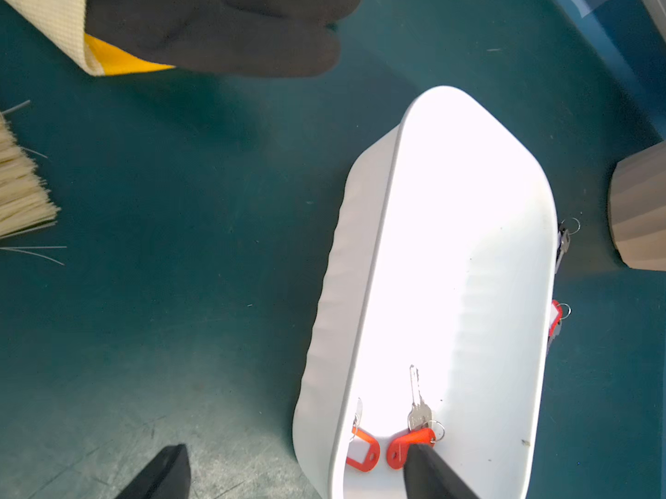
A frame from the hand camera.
* **the spot at (555, 108) depth value:** 38.9 centimetres.
* **relative depth the spot at (433, 338) wrt the spot at (172, 242):** 10.0 centimetres.
* **more remote of the spot at (450, 376) and the spot at (613, 118):** The spot at (613, 118).
* **the spot at (263, 266) depth estimate:** 18.2 centimetres.
* **depth reading for the spot at (279, 43):** 14.9 centimetres.
* **the spot at (433, 338)–the spot at (613, 118) distance:** 43.9 centimetres.
